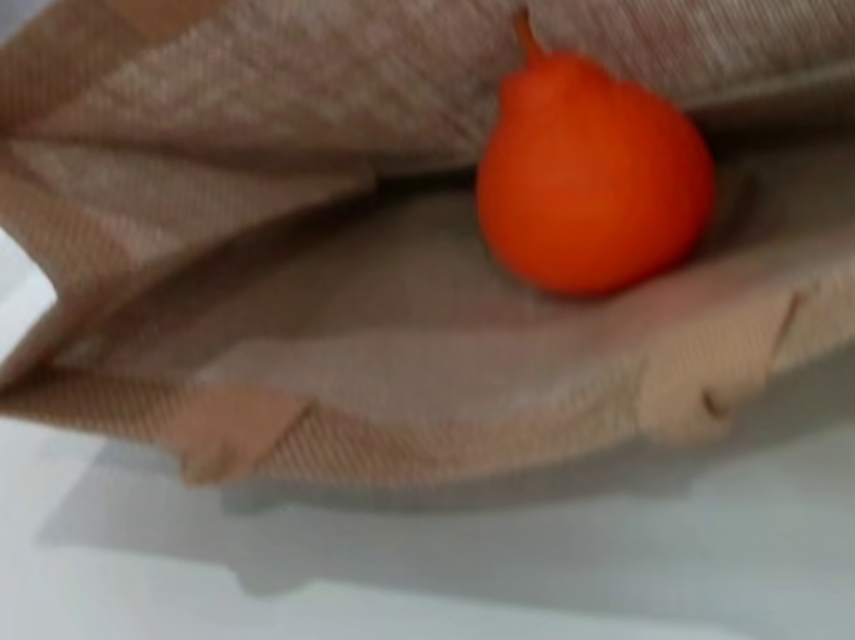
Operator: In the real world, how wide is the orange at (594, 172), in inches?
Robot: 3.0 inches
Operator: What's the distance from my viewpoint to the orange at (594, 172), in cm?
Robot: 32.4 centimeters
